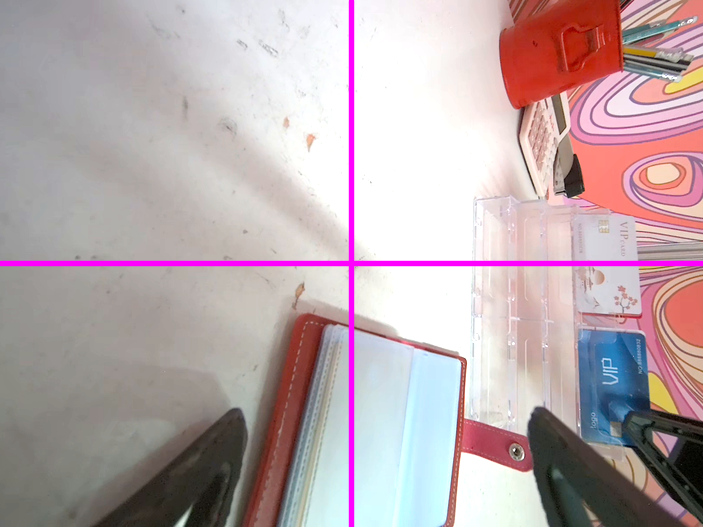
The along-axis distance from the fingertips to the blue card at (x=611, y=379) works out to 12.1 cm.
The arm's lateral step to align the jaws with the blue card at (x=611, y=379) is 19.6 cm right.
